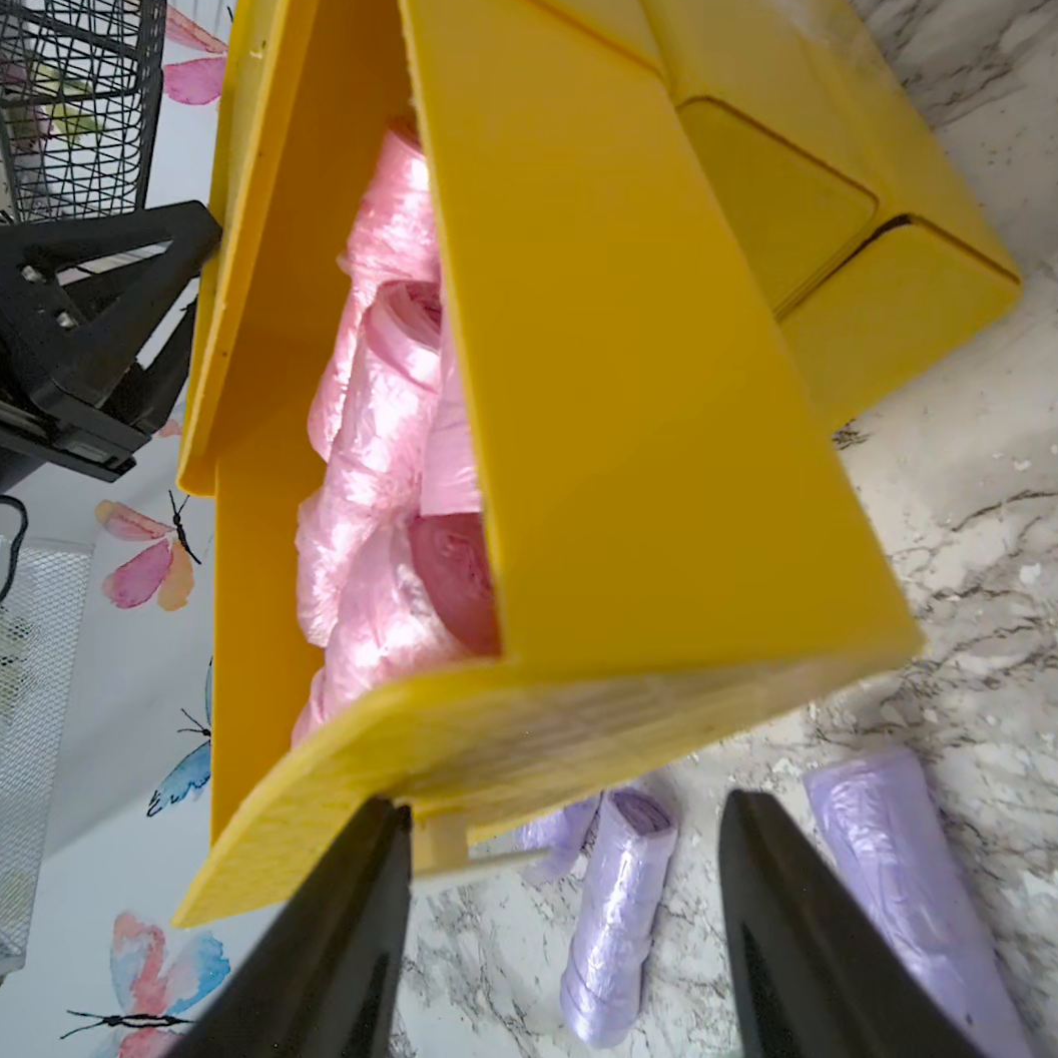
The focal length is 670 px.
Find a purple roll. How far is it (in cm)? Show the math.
Position in the image: (633, 849)
Edge pixels: (580, 910), (651, 925)
Size in pixels = sqrt((651 - 580)^2 + (925 - 910)^2) = 73 px
True size: about 3.3 cm
Distance = focal length * true size / size in pixels = 670 * 3.3 / 73 = 30.3 cm
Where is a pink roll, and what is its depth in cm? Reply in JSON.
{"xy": [393, 235], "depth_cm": 15.1}
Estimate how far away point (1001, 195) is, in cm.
23.1
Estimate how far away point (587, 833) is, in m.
0.37
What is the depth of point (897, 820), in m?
0.21
